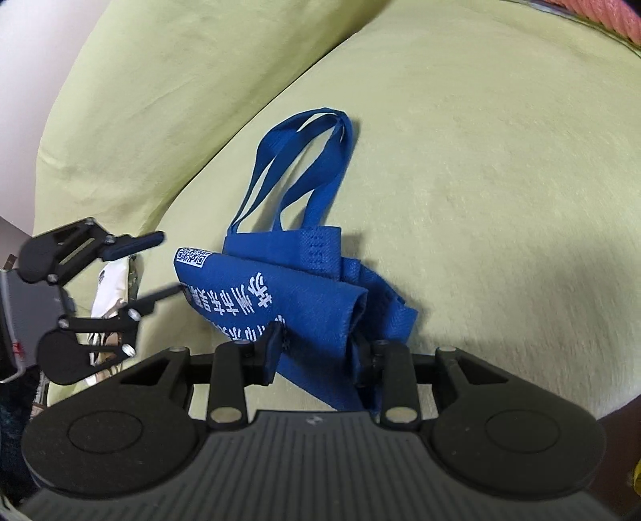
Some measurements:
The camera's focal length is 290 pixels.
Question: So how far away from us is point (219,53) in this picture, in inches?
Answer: 15.1 in

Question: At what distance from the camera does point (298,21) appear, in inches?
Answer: 13.7 in

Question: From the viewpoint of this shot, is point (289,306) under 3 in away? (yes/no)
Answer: no

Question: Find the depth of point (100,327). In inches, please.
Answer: 6.8 in

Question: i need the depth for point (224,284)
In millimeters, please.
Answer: 169 mm

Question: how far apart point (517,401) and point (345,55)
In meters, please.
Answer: 0.436 m

